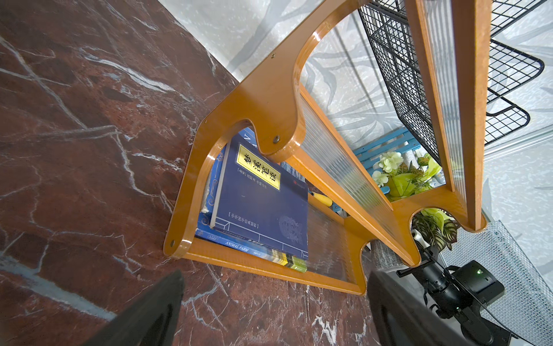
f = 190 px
- jaws-to-bookshelf at 269,103 translation: 0.005m left, 0.061m up, 0.116m forward.
- fingers to the yellow label forward along the approach axis: 0.195m.
- side shift to align with the yellow label: 0.038m left.
- sideways alignment to the dark blue book at 260,208: 0.021m left.
- forward distance from fingertips along the approach axis to the dark blue book at 260,208: 0.155m.
